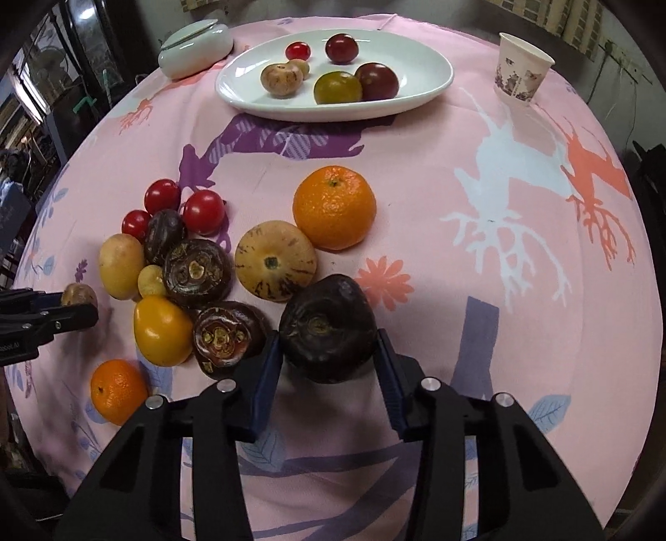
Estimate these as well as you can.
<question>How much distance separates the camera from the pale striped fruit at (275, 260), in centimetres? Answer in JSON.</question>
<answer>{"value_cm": 12.0}</answer>
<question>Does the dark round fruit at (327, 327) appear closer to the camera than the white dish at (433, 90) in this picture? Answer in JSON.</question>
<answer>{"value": true}</answer>
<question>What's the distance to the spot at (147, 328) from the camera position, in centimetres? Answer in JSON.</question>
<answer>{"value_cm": 11.0}</answer>
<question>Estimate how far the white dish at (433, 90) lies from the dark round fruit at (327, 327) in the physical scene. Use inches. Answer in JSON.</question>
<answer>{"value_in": 7.7}</answer>
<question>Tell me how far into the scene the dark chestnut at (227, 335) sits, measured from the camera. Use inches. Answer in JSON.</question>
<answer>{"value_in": 4.6}</answer>
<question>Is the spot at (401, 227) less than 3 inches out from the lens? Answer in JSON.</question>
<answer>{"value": false}</answer>
